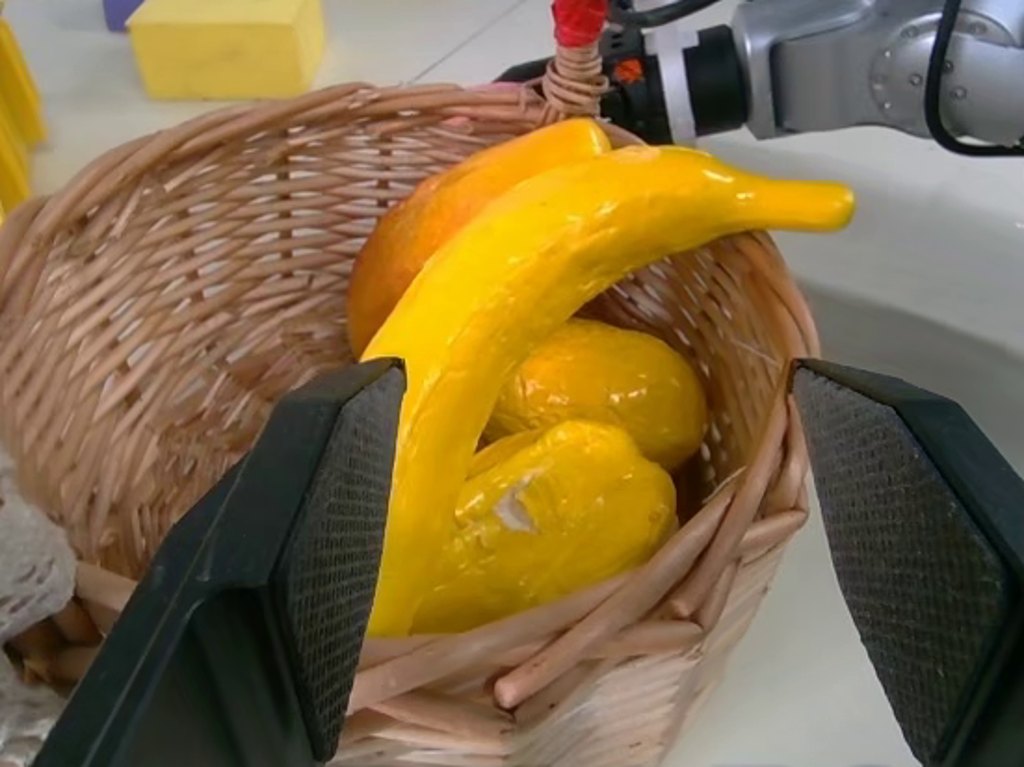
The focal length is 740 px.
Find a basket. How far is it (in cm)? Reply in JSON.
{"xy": [142, 311], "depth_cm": 22.4}
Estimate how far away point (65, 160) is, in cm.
40.8
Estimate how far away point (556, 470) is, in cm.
17.0
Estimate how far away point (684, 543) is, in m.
0.12
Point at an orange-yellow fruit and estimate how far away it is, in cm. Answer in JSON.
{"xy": [406, 236], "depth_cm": 23.2}
